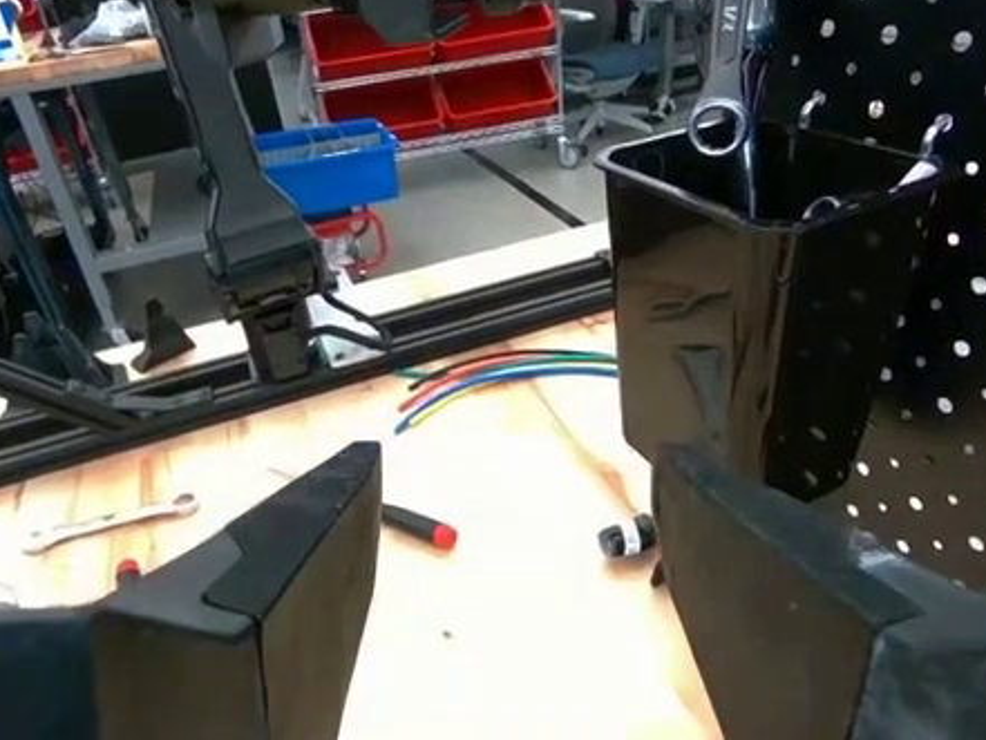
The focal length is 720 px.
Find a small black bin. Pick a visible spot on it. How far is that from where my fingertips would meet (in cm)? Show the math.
Where the fingertips would meet: at (520, 464), depth ≈ 10.9 cm
Small black bin: at (763, 296), depth ≈ 22.0 cm
Ahead = object depth - fingertip depth = 22.0 - 10.9 = 11.1 cm
Right of the fingertips ≈ 8.5 cm
Down from the fingertips ≈ -3.2 cm
Total distance = sqrt(ahead^2 + right^2 + down^2) = sqrt(11.1^2 + 8.5^2 + (-3.2)^2) = 14.3 cm
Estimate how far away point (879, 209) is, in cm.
21.4
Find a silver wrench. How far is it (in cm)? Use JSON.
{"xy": [182, 506], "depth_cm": 51.2}
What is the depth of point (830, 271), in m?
0.22
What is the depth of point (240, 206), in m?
0.54
